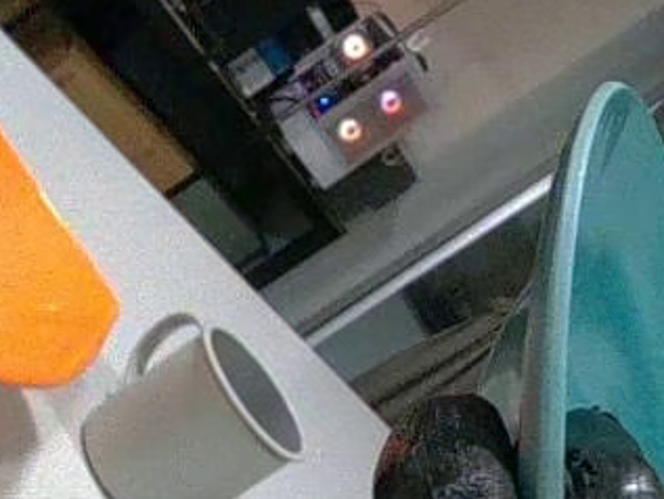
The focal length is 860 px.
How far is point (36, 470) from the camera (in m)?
0.34
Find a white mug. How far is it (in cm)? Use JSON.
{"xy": [197, 428], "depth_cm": 38.7}
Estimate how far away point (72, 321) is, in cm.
35.5
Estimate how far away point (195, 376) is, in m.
0.39
